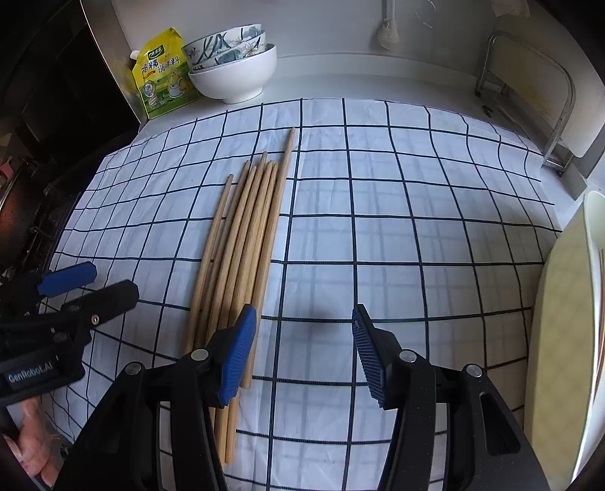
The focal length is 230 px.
> What depth would a depth sensor at the camera report for the surface at column 304, row 240? Tell me briefly.
About 16.6 centimetres from the camera.
> What depth would a depth sensor at the camera report for the surface at column 152, row 328? Tell me briefly.
About 14.7 centimetres from the camera.
> What depth would a depth sensor at the camera report for the surface at column 143, row 188? Tell me briefly.
About 22.4 centimetres from the camera.
> What depth would a depth sensor at the camera report for the surface at column 437, row 422? Tell me briefly.
About 10.0 centimetres from the camera.
> What depth would a depth sensor at the camera report for the surface at column 245, row 407? Tell me briefly.
About 11.9 centimetres from the camera.
> What depth would a depth sensor at the camera report for the surface at column 192, row 376? Tell me briefly.
About 6.4 centimetres from the camera.
> Q: distance between the surface at column 192, row 376 and the surface at column 152, row 328? Tell me briefly.
Around 11.6 centimetres.
> What's the depth of the surface at column 391, row 252 in this frame? Tell me briefly.
Close to 15.4 centimetres.
